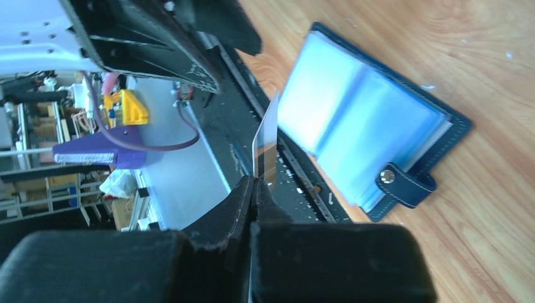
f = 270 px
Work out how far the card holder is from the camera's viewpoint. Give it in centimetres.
20.1
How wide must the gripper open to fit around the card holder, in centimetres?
9.8
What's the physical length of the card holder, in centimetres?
14.8
